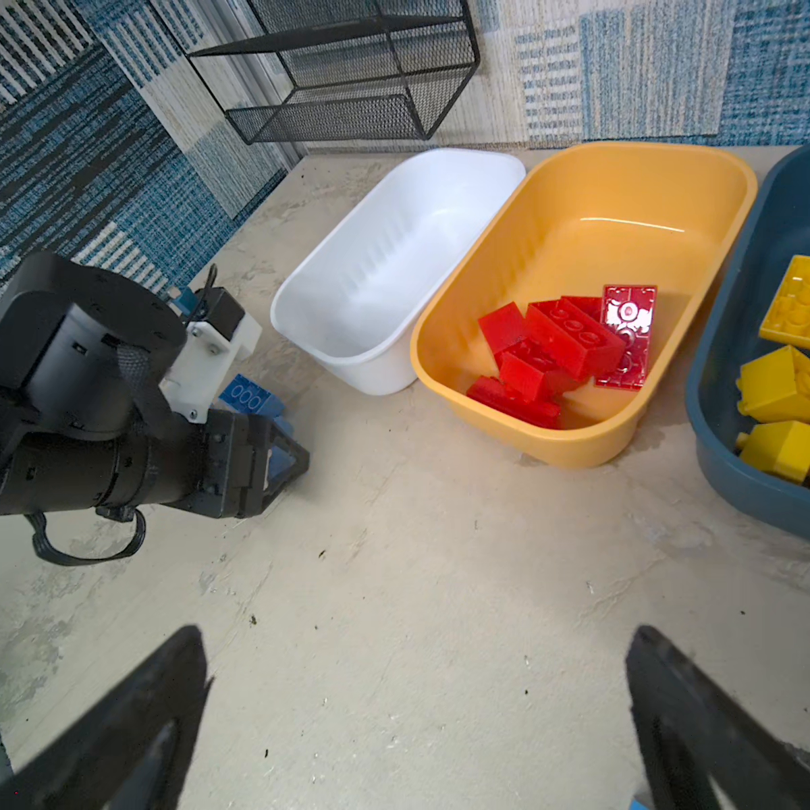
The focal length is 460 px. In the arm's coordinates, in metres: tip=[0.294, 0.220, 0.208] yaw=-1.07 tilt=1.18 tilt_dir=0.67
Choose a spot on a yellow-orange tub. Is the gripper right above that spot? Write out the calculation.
Yellow-orange tub: at (620, 212)
Where the gripper would land: (547, 739)
Gap right in the picture ≈ 0.128 m
Gap up in the picture ≈ 0.340 m
Picture right, in the arm's axes = (cos(yaw), sin(yaw)) = (cos(-1.07), sin(-1.07)) = (0.480, -0.877)
Picture up, in the arm's axes = (-sin(yaw), cos(yaw)) = (0.877, 0.480)
Move = gap right × picture right + gap up × picture up = 0.128 × (0.480, -0.877) + 0.340 × (0.877, 0.480) = (0.360, 0.051) m
Target = tip + move = (0.294, 0.220) + (0.360, 0.051) = (0.654, 0.271) m
Length of the move = √(0.360² + 0.051²) = 0.364 m
Lined up (within 0.02 m)? 0.364 ≥ 0.02, so no
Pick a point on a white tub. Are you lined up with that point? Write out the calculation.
White tub: at (350, 302)
Where the gripper would land: (547, 739)
Gap right in the picture ≈ -0.137 m
Gap up in the picture ≈ 0.359 m
Picture right, in the arm's axes = (cos(yaw), sin(yaw)) = (cos(-1.07), sin(-1.07)) = (0.480, -0.877)
Picture up, in the arm's axes = (-sin(yaw), cos(yaw)) = (0.877, 0.480)
Move = gap right × picture right + gap up × picture up = -0.137 × (0.480, -0.877) + 0.359 × (0.877, 0.480) = (0.249, 0.292) m
Target = tip + move = (0.294, 0.220) + (0.249, 0.292) = (0.543, 0.512) m
Length of the move = √(0.249² + 0.292²) = 0.384 m
Lined up (within 0.02 m)? 0.384 ≥ 0.02, so no
